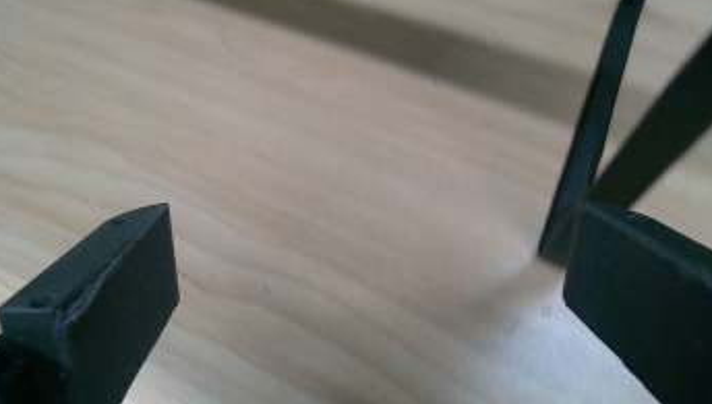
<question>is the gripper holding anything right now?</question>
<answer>No, nothing between the jaws</answer>
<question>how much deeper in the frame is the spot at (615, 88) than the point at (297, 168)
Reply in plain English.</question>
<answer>Just about 3.1 cm.</answer>
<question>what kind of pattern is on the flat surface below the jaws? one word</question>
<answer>Woodgrain</answer>
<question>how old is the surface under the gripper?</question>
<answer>Can't tell from the photo</answer>
